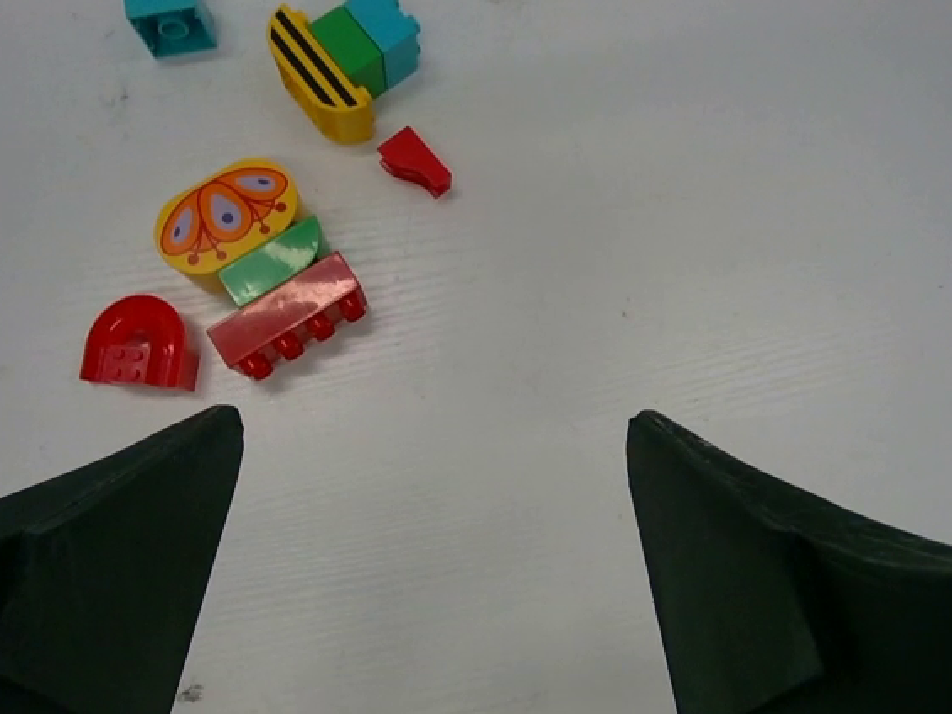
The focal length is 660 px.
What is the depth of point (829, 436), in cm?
30.0
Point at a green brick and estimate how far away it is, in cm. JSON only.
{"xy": [337, 32], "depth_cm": 29.3}
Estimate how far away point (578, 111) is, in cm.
32.5
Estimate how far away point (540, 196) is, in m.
0.316
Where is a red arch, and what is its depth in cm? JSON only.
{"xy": [135, 344], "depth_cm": 28.2}
